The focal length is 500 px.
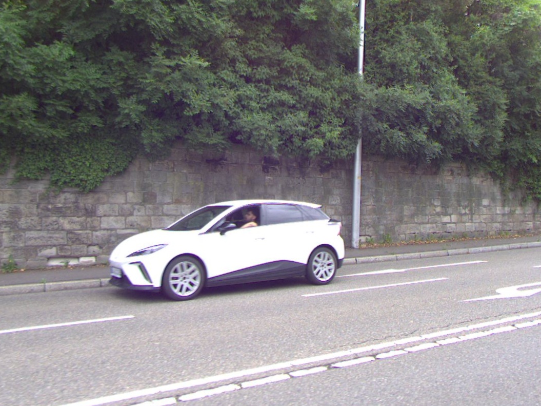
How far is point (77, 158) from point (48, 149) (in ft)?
1.93

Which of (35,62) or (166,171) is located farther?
(166,171)

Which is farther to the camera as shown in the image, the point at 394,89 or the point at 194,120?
the point at 394,89

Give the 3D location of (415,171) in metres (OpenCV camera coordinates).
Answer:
(4.62, -0.98, 16.26)

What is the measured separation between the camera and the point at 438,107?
1468 cm

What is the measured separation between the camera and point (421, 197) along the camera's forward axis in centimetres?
1637

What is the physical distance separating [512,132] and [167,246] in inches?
582

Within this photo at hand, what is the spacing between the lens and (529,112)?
1836 cm

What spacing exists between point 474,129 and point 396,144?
343 cm

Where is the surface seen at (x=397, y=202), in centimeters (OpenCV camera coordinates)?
(389, -3, 1569)

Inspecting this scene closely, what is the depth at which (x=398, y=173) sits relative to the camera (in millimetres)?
15860

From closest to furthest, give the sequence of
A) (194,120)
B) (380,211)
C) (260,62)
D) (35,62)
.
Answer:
(35,62)
(194,120)
(260,62)
(380,211)

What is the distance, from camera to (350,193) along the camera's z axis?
1413 cm

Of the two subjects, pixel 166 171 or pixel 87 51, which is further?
pixel 166 171

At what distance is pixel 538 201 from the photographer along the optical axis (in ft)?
67.5

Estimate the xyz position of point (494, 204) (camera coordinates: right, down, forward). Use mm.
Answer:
(8142, 18, 18666)

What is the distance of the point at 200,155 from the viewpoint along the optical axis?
1206 cm

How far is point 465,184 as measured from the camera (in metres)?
17.7

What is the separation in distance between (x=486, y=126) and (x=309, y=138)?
715 cm

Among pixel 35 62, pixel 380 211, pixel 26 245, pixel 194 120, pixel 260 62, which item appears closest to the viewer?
pixel 35 62

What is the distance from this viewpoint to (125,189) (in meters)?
11.1

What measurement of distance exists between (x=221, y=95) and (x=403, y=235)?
306 inches

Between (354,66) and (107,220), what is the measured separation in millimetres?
7598
